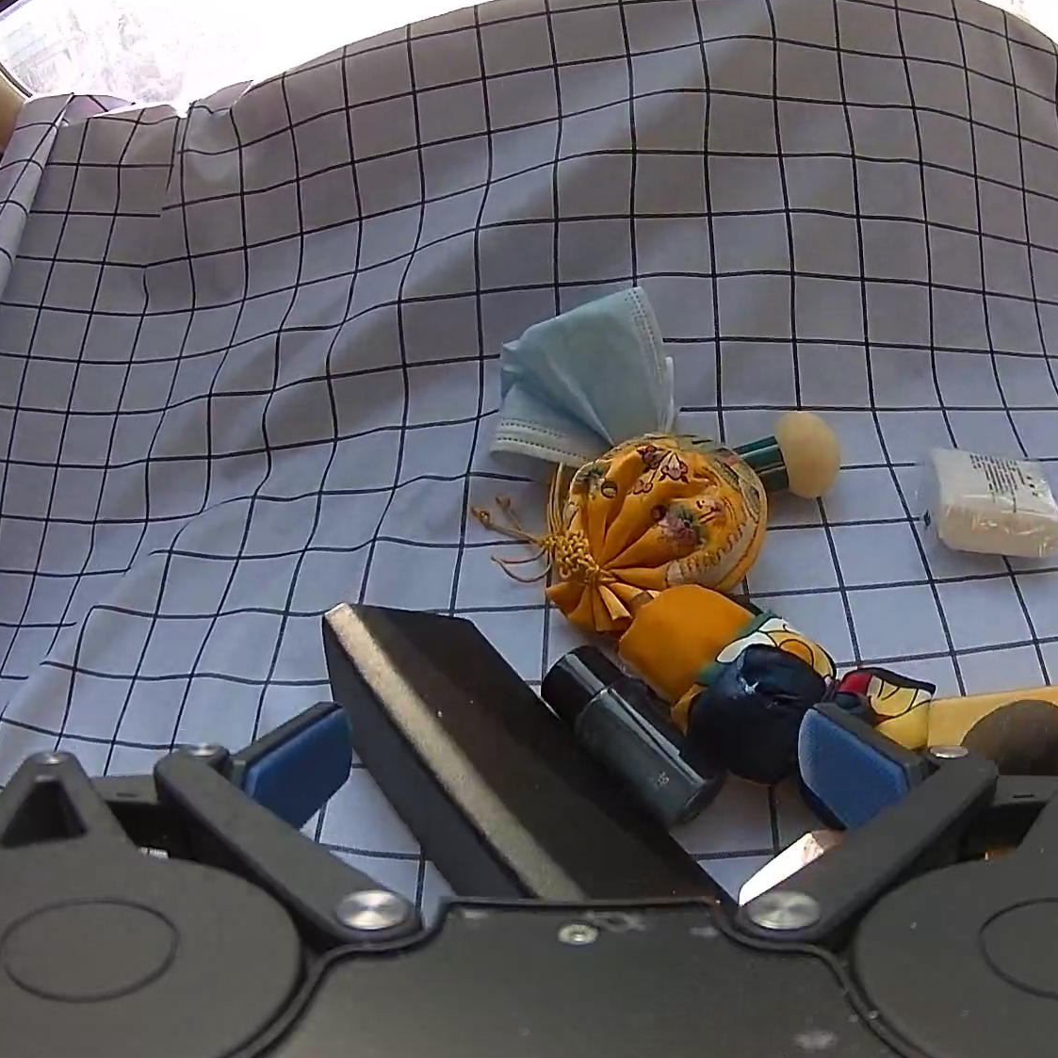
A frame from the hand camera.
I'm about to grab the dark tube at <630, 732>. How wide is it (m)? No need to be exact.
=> Somewhere near 0.03 m.
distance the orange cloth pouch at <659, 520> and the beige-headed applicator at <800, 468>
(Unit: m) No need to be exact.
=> Best guess: 0.08 m.
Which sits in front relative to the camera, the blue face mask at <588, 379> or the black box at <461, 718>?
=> The nearer one is the black box.
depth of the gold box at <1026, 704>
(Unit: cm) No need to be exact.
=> 16 cm.
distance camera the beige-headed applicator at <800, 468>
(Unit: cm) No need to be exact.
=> About 29 cm from the camera.
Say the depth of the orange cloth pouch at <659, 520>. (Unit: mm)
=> It's roughly 254 mm from the lens.
